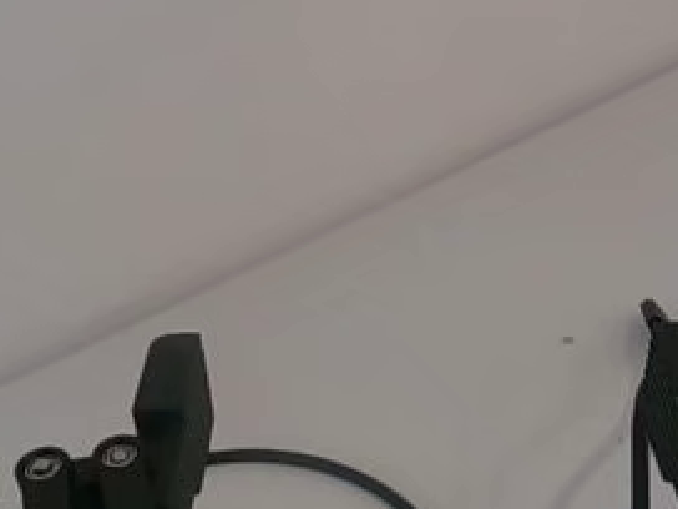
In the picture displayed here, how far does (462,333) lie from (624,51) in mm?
280

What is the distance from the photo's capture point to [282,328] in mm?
441

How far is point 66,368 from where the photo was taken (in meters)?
0.49

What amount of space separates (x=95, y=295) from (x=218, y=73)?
12.5cm

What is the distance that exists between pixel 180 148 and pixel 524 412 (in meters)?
0.23

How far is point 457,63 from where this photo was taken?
550 millimetres

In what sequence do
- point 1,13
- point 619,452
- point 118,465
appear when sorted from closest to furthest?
1. point 118,465
2. point 619,452
3. point 1,13

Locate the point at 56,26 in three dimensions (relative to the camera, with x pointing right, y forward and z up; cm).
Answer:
(-12.4, 44.5, 10.0)

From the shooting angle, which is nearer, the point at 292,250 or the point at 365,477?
the point at 365,477

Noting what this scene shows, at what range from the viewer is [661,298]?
1.341ft

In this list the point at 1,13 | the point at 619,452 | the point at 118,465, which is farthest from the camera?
the point at 1,13

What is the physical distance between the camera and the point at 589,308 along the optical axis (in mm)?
413

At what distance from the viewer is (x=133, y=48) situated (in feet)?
1.52

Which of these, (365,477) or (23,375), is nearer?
(365,477)

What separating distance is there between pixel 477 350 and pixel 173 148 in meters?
0.19

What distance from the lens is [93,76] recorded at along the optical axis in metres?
0.46

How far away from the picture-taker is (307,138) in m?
0.52

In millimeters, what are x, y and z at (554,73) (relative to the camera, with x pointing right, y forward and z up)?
(129, 584, 108)

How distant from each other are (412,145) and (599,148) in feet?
0.34

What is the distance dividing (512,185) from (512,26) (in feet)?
0.33

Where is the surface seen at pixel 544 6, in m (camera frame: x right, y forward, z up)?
(0.118, 0.564, 0.142)

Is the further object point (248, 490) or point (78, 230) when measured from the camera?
point (78, 230)

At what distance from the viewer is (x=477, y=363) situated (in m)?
0.39
